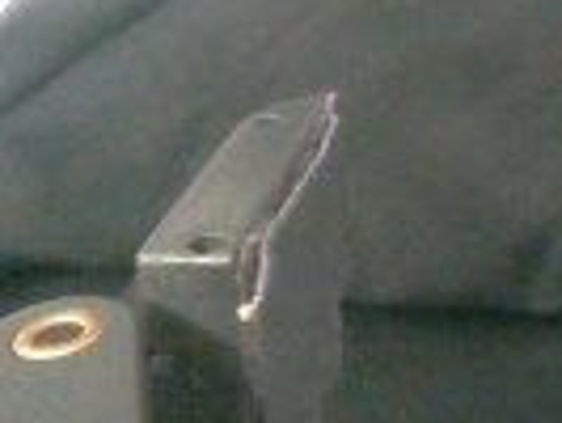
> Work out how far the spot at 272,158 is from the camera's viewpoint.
The spot at 272,158 is at a depth of 8.9 cm.
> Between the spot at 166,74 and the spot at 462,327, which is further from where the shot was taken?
In terms of distance to the camera, between the spot at 462,327 and the spot at 166,74 the larger belongs to the spot at 166,74.
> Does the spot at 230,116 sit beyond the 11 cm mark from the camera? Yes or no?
yes
